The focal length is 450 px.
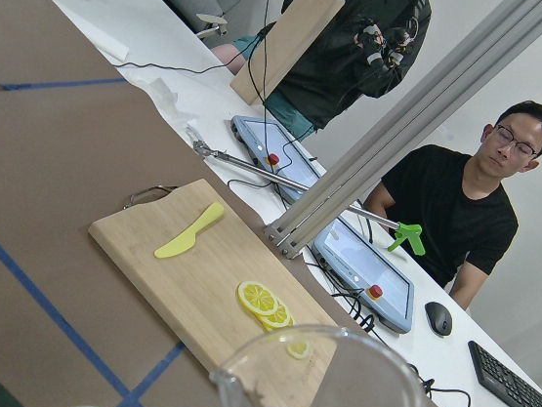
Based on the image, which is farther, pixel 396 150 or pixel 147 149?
pixel 147 149

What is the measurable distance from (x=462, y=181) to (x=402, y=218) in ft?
0.783

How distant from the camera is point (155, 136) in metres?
0.744

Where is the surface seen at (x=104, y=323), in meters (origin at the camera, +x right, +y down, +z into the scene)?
(-0.169, 0.122, 0.461)

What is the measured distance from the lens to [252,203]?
100.3cm

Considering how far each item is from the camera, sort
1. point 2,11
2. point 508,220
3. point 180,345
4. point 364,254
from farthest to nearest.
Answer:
point 508,220
point 364,254
point 2,11
point 180,345

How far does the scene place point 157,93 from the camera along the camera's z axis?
3.062ft

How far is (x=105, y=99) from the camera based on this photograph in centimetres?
72.3

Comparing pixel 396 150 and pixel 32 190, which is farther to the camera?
pixel 396 150

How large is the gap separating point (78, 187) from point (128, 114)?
21.3cm

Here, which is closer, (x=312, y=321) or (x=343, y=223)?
(x=312, y=321)

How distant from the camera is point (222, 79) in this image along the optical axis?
1374 millimetres

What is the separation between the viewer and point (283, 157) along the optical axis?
1206 mm

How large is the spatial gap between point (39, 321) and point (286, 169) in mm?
817

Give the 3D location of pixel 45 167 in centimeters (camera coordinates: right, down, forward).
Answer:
(-27.4, -4.4, 54.8)

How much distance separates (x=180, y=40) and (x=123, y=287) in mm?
1048

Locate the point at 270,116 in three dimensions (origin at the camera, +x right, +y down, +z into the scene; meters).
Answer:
(-0.003, -0.271, 1.405)

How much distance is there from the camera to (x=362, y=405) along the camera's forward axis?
22.9cm

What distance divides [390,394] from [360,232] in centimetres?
104.6

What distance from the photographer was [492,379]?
1.171 metres

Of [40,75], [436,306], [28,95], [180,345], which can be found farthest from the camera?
[436,306]

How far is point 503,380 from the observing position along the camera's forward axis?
47.44 inches

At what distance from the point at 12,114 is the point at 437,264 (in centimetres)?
145.8
